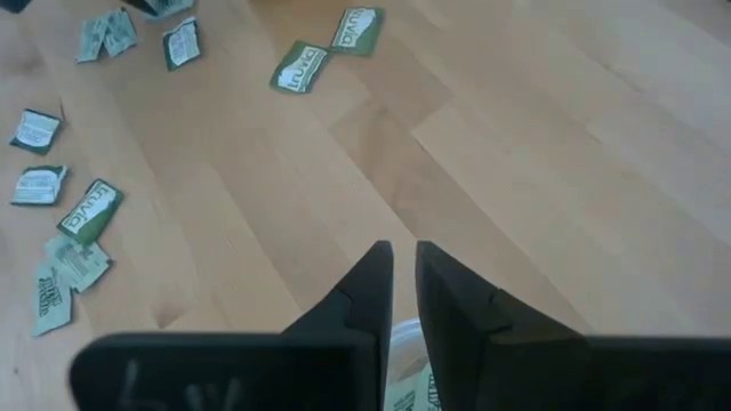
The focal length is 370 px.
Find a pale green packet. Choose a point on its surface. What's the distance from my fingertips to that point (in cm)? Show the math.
Where the fingertips would meet: at (400, 268), depth: about 10.9 cm
Pale green packet: at (85, 222), depth: about 30.5 cm
Ahead = object depth - fingertip depth = 30.5 - 10.9 = 19.6 cm
Right of the fingertips: about -24.3 cm
Down from the fingertips: about -0.5 cm
Straight-line distance = sqrt(ahead^2 + right^2 + down^2) = sqrt(19.6^2 + (-24.3)^2 + (-0.5)^2) = 31.2 cm
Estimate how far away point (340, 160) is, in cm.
28.5
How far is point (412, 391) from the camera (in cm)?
21.3
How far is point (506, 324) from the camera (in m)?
0.06
